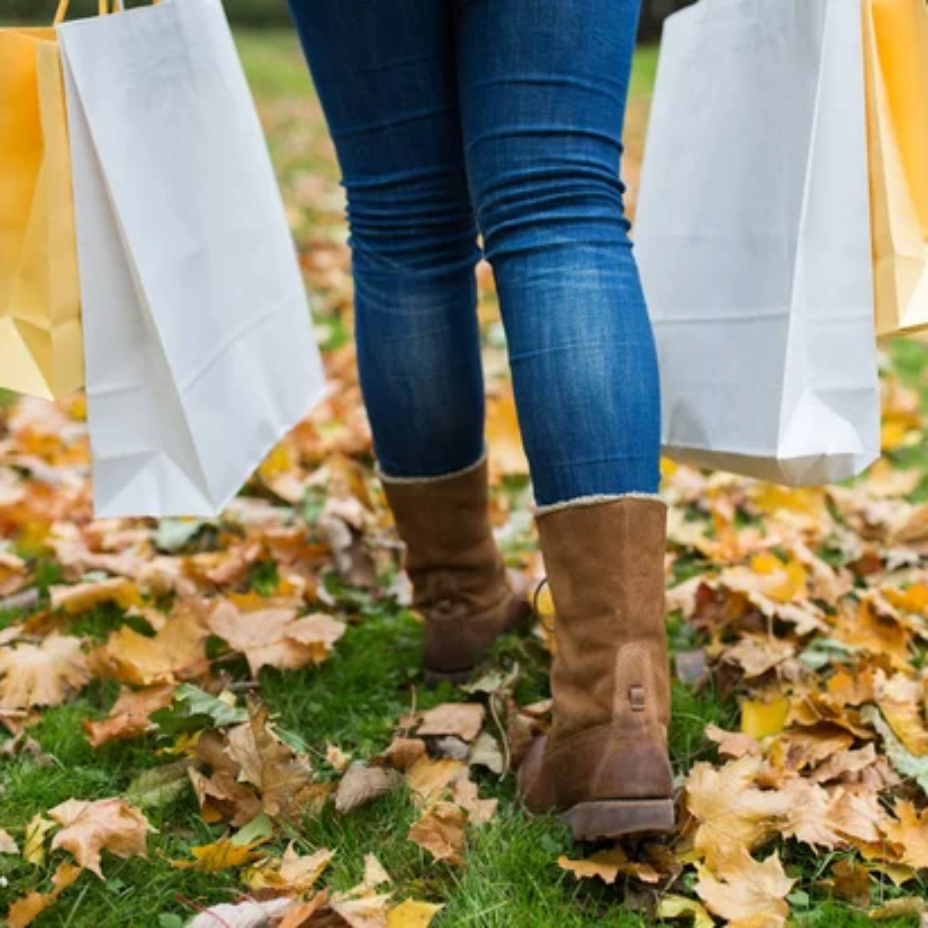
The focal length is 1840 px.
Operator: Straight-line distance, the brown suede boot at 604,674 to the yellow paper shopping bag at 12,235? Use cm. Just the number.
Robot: 60.2
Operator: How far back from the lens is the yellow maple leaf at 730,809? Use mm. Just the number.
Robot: 1442
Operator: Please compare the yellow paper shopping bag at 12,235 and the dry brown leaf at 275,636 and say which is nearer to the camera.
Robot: yellow paper shopping bag
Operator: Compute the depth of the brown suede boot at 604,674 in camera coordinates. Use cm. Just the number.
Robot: 138.3
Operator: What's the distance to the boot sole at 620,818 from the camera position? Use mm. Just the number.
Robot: 1373
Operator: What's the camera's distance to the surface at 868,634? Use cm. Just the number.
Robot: 178.5
